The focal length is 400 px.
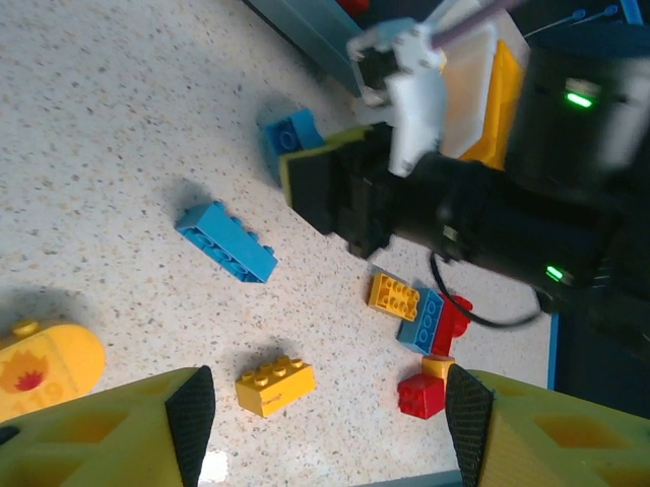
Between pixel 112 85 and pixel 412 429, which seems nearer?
pixel 112 85

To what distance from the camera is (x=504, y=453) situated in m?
0.064

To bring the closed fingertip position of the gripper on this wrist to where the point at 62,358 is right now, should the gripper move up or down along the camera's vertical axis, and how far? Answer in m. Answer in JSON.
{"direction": "down", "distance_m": 0.021}

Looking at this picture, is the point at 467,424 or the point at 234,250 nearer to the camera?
the point at 467,424

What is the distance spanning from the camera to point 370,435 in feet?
1.252

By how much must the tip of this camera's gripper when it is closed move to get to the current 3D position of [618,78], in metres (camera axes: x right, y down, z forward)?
(0.104, -0.093, 0.047)

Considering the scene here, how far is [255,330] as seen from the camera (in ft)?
0.980

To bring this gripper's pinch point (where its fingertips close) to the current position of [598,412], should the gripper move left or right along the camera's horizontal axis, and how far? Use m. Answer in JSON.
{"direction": "right", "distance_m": 0.045}

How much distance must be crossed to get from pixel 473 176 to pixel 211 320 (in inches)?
7.62

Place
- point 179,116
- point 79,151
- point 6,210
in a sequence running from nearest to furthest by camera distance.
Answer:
point 6,210
point 79,151
point 179,116

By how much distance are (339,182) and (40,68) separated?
17.6 centimetres

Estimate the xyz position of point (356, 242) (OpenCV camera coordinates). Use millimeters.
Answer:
(20, 0, 242)

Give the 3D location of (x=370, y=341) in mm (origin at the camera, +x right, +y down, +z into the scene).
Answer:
(44, 96, 387)

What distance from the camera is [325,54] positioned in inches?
12.02

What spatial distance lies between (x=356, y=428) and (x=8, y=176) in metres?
0.331

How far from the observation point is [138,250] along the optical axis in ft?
0.801

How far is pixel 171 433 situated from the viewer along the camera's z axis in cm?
6.9

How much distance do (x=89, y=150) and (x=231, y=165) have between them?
92mm

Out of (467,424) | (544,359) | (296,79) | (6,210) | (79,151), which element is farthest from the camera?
(544,359)

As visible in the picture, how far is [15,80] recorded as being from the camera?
0.674 feet

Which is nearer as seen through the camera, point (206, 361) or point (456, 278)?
point (206, 361)

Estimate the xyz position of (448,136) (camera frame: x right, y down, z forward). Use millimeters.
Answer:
(130, -112, 413)

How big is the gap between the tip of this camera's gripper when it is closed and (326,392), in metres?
0.270

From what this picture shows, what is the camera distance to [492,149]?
415 mm

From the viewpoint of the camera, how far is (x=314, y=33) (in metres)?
0.290

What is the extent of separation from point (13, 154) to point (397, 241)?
0.328 m

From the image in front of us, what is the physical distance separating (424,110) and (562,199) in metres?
0.085
